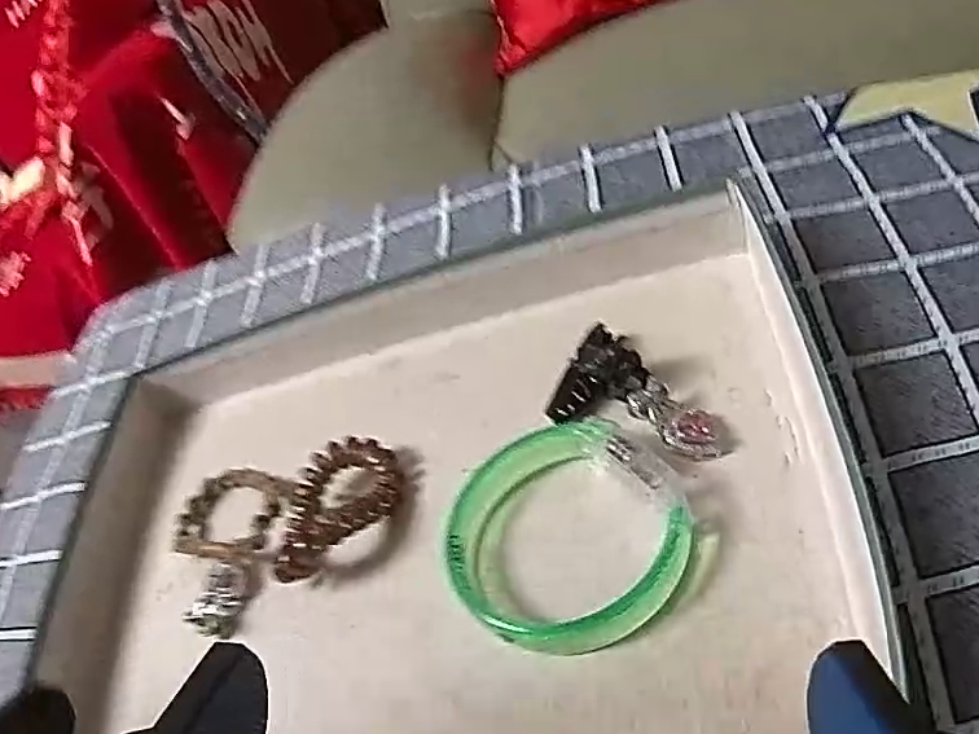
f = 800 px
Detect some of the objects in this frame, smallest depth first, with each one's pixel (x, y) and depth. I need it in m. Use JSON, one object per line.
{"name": "green plastic bracelet", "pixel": [475, 518], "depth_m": 0.251}
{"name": "brown beaded bracelet", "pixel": [315, 526], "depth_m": 0.272}
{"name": "brown beaded bracelet", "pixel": [192, 537], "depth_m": 0.299}

